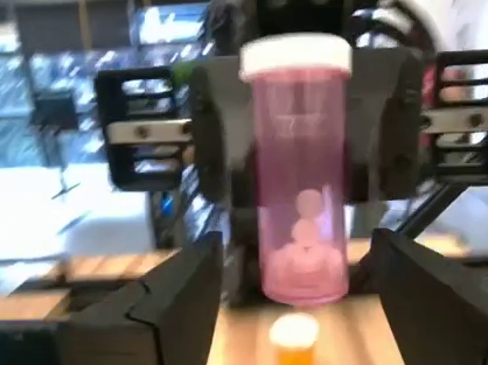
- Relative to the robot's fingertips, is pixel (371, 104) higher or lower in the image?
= higher
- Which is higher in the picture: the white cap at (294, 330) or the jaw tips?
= the jaw tips
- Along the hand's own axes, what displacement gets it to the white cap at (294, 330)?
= 24 mm right, 220 mm down, 213 mm forward
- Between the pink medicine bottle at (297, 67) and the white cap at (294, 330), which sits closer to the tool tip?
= pink medicine bottle
